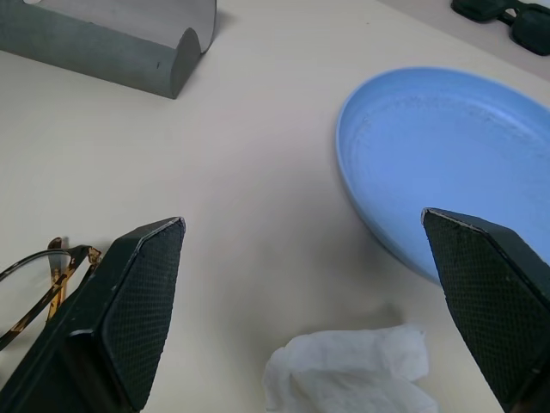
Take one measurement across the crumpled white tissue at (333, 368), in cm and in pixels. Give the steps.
Actual span ~ 7.0 cm
Edge pixels: (265, 368), (428, 368)
Span in pixels = 428 - 265 = 163 px
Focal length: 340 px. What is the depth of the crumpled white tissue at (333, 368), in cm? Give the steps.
Depth = focal length * actual span / span in pixels = 340 * 7.0 / 163 = 14.6 cm
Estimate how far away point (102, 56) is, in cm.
22.5
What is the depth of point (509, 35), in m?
0.406
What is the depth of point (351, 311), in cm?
17.1
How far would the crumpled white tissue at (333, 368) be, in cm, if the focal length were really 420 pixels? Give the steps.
Depth = focal length * actual span / span in pixels = 420 * 7.0 / 163 = 18.0 cm
